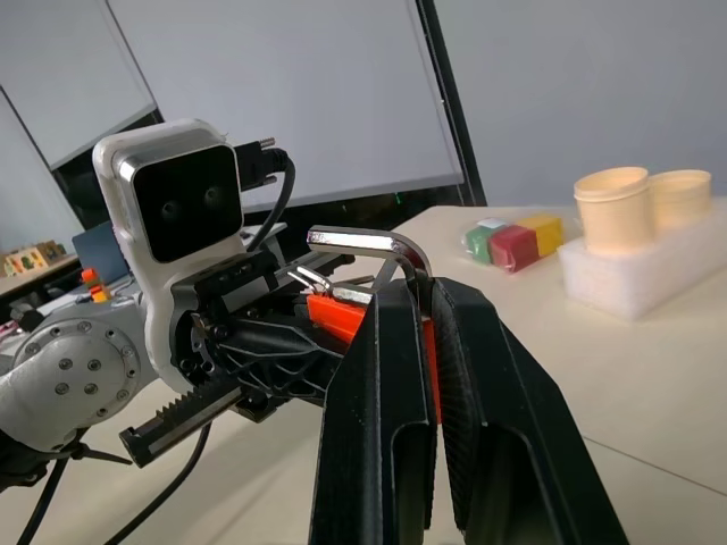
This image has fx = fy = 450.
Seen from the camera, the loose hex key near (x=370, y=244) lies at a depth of 0.107 m.
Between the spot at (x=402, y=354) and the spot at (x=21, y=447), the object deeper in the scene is the spot at (x=21, y=447).
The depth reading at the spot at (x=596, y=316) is 0.398 m.
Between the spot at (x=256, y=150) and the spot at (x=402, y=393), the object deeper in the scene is the spot at (x=256, y=150).
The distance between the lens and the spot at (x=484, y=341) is 0.071 m.
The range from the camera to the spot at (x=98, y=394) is 0.214 m.
